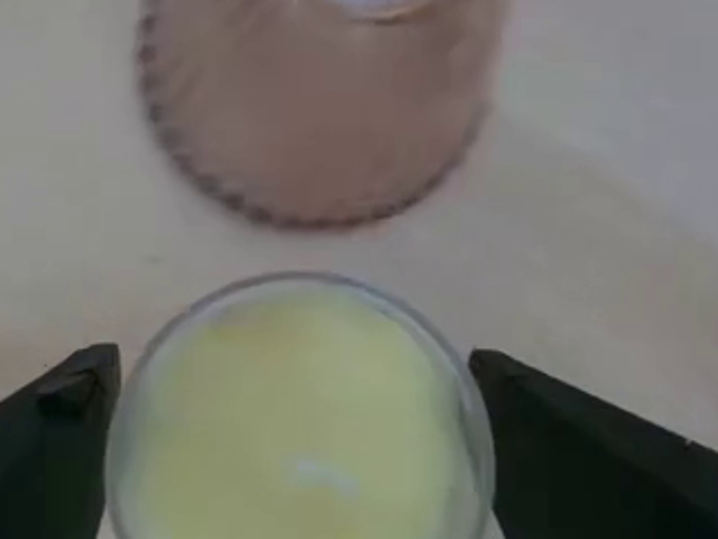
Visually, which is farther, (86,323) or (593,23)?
(593,23)

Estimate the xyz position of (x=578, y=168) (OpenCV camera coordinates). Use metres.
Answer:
(0.042, -0.020, 0.154)

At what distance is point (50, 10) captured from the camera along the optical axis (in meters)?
0.13

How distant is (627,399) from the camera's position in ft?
0.50

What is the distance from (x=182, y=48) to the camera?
0.14m

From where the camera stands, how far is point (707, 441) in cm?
15.6

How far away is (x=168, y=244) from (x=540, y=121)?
0.08 meters

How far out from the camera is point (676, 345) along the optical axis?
156mm

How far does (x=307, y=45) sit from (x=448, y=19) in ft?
0.09

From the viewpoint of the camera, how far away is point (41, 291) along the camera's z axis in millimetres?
131

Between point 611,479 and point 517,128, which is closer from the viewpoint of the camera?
point 611,479

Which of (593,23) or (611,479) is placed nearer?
(611,479)

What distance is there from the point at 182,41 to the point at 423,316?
0.234ft

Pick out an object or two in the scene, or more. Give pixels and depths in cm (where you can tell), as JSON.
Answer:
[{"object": "dusty-pink holder", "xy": [320, 61], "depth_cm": 14.0}, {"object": "small yellow round light", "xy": [298, 450]}]

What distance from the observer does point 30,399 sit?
0.262 feet

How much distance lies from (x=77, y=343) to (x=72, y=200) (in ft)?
0.09

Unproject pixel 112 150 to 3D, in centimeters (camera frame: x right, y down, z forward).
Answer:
(-4.8, -2.3, 13.5)

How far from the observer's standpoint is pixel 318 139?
0.456ft
